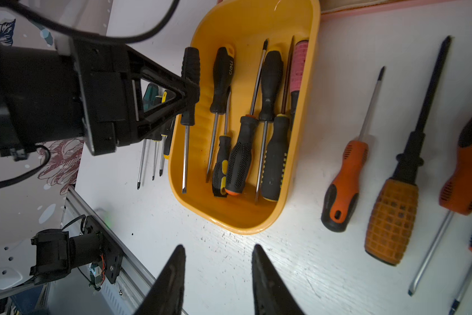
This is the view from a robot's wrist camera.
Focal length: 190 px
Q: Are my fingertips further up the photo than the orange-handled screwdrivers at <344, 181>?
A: no
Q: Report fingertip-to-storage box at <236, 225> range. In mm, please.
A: 100
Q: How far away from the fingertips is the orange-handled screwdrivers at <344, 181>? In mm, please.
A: 149
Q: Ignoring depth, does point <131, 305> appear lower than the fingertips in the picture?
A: yes
